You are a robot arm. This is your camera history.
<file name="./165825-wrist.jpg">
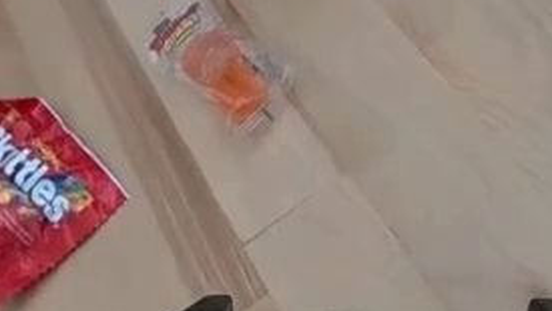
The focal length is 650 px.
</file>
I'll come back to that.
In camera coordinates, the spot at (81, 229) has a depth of 26 cm.
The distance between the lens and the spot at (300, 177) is 24 cm.
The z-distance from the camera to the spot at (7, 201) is 27 cm.
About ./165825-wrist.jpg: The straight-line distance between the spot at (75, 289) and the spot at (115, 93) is 9 cm.
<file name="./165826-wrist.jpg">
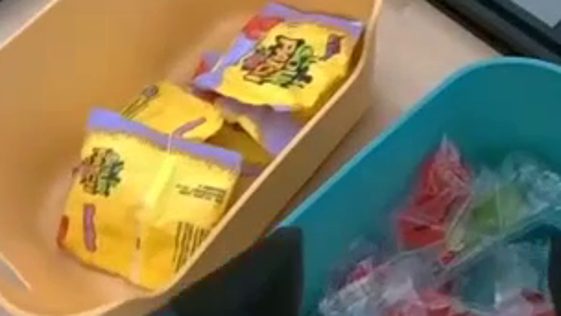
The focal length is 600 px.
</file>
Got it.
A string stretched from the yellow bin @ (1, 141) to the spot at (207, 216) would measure 11 cm.
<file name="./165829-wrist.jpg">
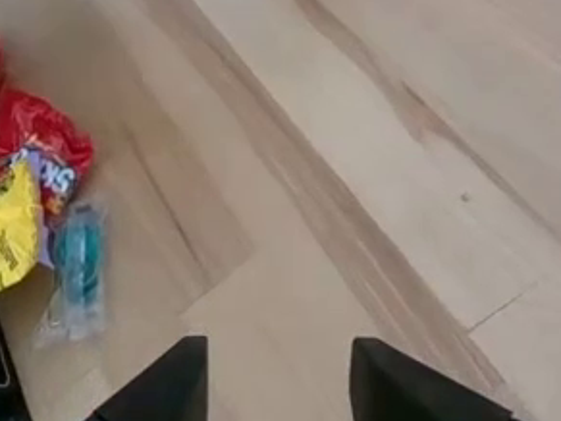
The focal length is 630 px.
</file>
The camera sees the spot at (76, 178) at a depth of 33 cm.
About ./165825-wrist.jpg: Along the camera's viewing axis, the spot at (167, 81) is 28 cm out.
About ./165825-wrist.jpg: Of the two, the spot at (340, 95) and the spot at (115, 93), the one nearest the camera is the spot at (340, 95).
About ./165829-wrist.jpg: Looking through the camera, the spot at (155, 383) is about 8 cm away.
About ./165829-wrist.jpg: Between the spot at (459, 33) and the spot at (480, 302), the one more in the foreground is the spot at (480, 302).
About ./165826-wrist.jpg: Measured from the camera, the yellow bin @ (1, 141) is 31 cm away.
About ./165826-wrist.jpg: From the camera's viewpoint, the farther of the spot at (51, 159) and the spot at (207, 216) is the spot at (51, 159).
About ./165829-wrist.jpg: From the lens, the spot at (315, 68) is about 30 cm away.
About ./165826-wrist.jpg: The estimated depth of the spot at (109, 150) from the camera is 30 cm.
